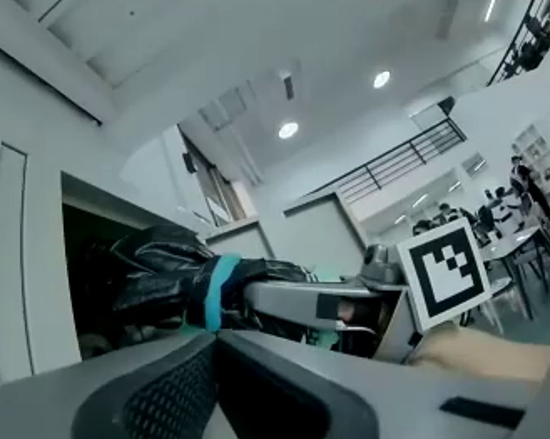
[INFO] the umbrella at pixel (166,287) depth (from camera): 0.20 meters.
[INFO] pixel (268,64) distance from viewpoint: 1.11 meters.
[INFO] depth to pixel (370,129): 6.65 meters.
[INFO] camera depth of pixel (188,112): 1.14 meters.
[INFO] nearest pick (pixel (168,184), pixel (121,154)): Pixel (121,154).
